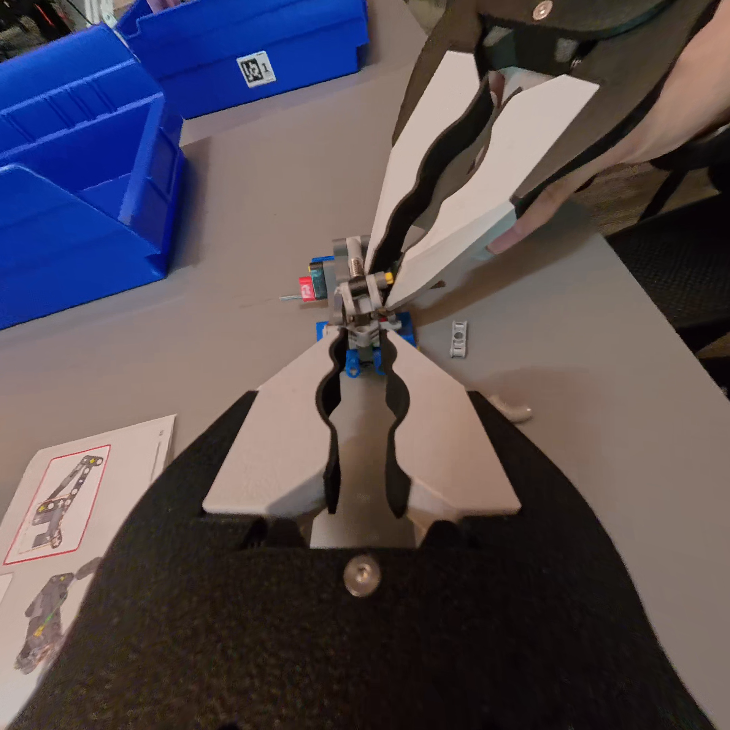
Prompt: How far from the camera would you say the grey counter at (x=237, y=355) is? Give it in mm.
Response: 207 mm

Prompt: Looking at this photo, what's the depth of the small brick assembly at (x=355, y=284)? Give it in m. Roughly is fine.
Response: 0.14 m

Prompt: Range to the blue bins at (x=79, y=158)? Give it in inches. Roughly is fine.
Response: 13 in

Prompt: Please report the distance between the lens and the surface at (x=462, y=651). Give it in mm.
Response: 42 mm

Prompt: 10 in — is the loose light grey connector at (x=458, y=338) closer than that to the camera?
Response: yes

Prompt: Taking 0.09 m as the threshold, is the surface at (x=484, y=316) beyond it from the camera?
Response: yes

